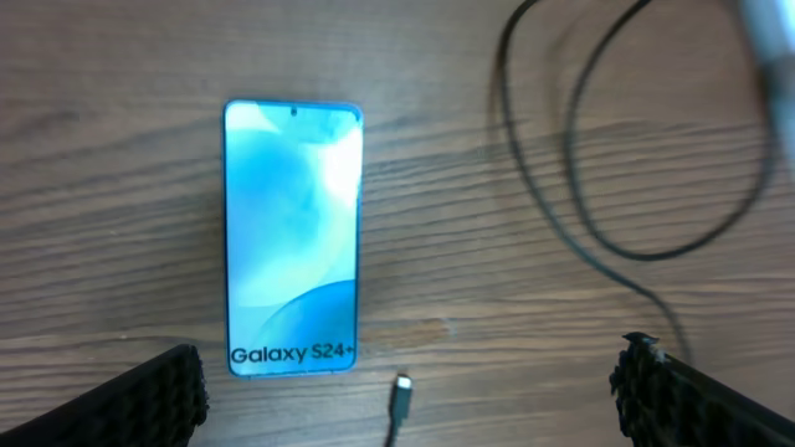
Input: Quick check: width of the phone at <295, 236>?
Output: about 7.3 centimetres
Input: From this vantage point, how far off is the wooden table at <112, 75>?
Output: about 20.7 centimetres
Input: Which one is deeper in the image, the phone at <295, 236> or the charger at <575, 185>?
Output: the charger
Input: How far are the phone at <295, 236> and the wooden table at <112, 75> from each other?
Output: about 12.5 centimetres
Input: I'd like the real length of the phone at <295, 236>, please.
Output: about 15.6 centimetres
